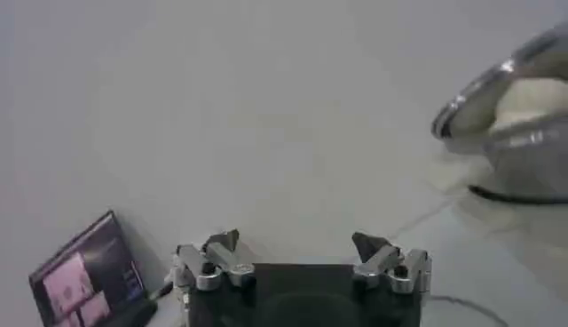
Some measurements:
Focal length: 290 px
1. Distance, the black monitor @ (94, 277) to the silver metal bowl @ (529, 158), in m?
Approximately 0.916 m.
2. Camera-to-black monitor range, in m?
Approximately 0.758 m.
